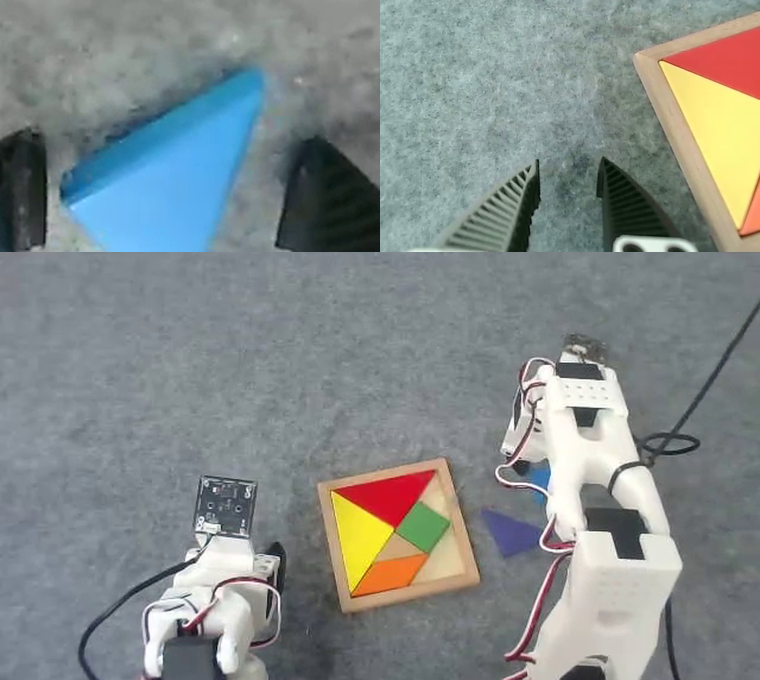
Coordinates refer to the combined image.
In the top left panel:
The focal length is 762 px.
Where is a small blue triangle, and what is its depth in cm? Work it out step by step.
Position in the image: (168, 188)
Edge pixels: (94, 152), (226, 202)
Apparent size = √((226 - 94)² + (202 - 152)²) = 141 px
Real size ≈ 2.1 cm
Distance = focal length · real size / apparent size = 762 · 2.1 / 141 = 11.3 cm
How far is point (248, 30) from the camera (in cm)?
10.9
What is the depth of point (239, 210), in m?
0.12
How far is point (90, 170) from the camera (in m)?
0.12
